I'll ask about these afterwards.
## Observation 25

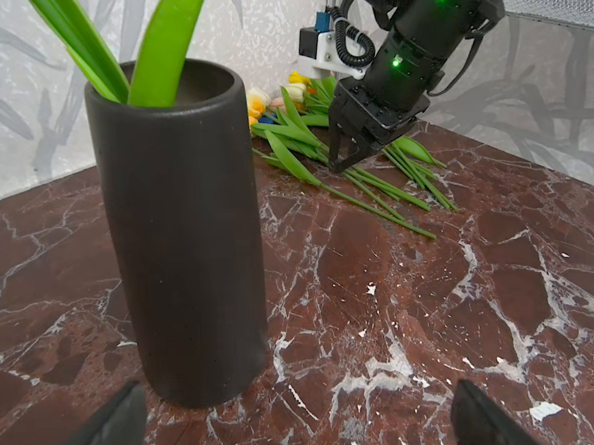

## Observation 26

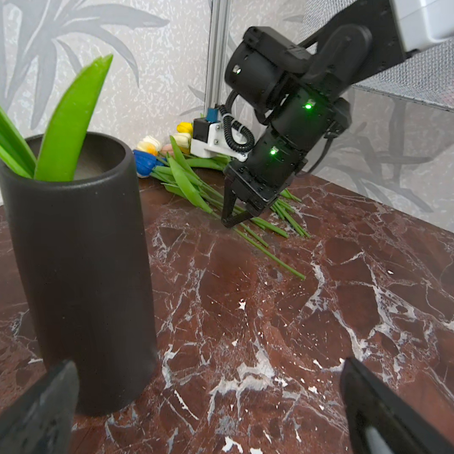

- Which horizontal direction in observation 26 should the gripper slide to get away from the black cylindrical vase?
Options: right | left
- right
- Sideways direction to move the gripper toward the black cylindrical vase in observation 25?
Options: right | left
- left
